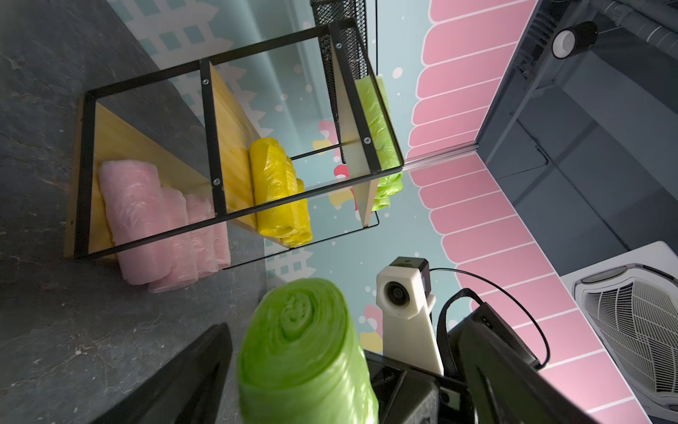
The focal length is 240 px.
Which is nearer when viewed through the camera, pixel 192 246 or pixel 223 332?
pixel 223 332

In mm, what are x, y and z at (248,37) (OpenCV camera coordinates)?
(-206, -347, 520)

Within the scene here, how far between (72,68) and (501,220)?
43.97 inches

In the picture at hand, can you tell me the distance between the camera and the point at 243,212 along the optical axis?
24.9 centimetres

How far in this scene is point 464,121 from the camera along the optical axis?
3.056 ft

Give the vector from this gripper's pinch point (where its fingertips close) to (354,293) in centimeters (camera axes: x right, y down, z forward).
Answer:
(4.3, 23.0, 71.9)

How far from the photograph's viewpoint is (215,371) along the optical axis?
9.2cm

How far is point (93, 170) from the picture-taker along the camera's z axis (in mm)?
284

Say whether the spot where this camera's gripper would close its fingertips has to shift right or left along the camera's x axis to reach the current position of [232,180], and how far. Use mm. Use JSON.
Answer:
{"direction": "left", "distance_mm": 130}

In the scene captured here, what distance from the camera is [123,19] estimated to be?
0.432 metres

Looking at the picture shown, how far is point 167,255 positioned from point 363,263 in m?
0.644

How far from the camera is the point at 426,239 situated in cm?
87.5

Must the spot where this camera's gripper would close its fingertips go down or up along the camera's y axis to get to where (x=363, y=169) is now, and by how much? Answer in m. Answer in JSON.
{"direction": "up", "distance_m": 0.092}

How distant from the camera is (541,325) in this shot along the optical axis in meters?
0.703

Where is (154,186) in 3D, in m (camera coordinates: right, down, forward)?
(-0.247, -0.024, 0.312)

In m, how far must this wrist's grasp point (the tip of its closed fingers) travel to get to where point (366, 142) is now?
0.197

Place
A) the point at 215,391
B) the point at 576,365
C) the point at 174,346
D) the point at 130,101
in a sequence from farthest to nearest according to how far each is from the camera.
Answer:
the point at 576,365
the point at 130,101
the point at 174,346
the point at 215,391

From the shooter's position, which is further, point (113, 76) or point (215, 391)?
point (113, 76)

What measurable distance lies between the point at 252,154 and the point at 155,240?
0.159 meters

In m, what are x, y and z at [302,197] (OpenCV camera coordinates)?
(-0.042, -0.008, 0.251)

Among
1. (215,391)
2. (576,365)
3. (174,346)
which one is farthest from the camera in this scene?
(576,365)

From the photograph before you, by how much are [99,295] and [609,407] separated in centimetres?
109.7

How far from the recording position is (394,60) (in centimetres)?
66.1

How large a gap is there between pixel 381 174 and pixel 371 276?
25.50 inches

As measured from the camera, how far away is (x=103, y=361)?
259mm

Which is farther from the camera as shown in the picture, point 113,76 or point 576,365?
point 576,365

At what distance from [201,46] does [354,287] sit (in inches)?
29.60
